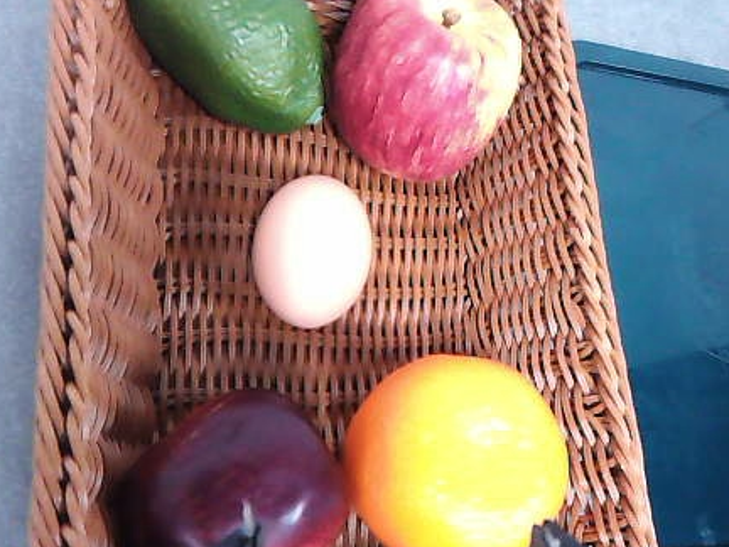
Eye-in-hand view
> If the red-yellow apple at (x=429, y=51) were pushed sideways until it fit snugly against the tan oval egg at (x=313, y=232), which way would it travel in the photo, left or right?
a. right
b. left
b.
> Tearing strips off a print of this image starting at its bottom, which of the dark purple fruit at (x=245, y=448) or the green avocado at (x=220, y=21) is torn away first?
a. the green avocado
b. the dark purple fruit
b.
> A horizontal line sweeps up the photo from the bottom edge. Which of the dark purple fruit at (x=245, y=448) or the red-yellow apple at (x=429, y=51) does it touch first?
a. the red-yellow apple
b. the dark purple fruit
b.
> In image pixel coordinates, with x growing rightward, does the red-yellow apple at (x=429, y=51) have a smaller x value than the dark purple fruit at (x=245, y=448)?
a. yes
b. no
b.
> Would you need to subtract from the green avocado at (x=220, y=21)'s x-coordinate to reach the centre's x?
a. yes
b. no
b.
